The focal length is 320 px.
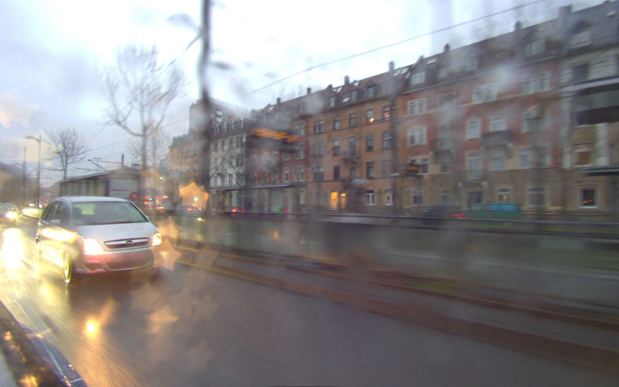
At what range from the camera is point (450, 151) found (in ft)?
116

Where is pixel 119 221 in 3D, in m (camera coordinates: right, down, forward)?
(-3.95, 0.59, 6.84)

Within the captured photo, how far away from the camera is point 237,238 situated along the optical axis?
24.5 ft

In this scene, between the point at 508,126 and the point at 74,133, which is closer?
the point at 74,133

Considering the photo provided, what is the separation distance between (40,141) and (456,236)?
98.1 feet

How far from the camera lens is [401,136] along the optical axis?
39202 mm

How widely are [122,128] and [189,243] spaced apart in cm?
689

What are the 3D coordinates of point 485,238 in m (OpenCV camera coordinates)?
(6.95, 1.71, 12.35)

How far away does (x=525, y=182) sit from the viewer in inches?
1208

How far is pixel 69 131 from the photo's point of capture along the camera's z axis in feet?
72.3

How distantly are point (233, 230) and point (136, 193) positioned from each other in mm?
9748

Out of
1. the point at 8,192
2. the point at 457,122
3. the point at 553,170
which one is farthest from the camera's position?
the point at 8,192

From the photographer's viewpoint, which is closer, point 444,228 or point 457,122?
point 444,228

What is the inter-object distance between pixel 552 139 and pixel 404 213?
21.6m

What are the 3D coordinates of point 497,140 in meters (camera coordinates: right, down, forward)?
(18.96, -4.97, 31.63)

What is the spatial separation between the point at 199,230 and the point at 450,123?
33.8m

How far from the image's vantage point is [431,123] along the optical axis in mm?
36843

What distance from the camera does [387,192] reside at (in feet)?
133

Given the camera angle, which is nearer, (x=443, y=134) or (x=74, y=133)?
(x=74, y=133)

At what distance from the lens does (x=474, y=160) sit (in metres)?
33.8

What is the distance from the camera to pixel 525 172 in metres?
30.7

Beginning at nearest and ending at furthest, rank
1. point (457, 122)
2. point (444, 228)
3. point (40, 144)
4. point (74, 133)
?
1. point (444, 228)
2. point (74, 133)
3. point (40, 144)
4. point (457, 122)

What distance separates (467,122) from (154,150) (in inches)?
1376
